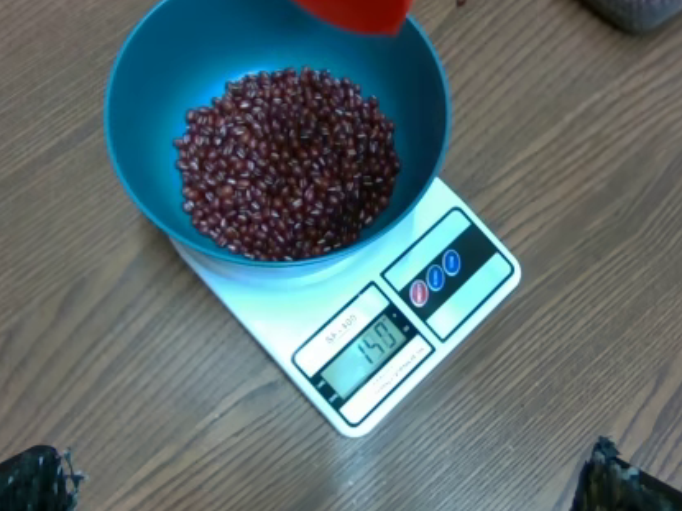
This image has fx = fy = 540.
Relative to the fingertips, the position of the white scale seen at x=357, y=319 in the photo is higher.
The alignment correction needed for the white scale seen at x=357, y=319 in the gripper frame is 0.6 inches to the right and 3.2 inches down.
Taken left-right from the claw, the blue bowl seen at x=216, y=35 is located 2.5 inches to the left.
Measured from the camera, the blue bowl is 11.8 inches away.
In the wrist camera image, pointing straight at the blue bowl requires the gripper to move up.
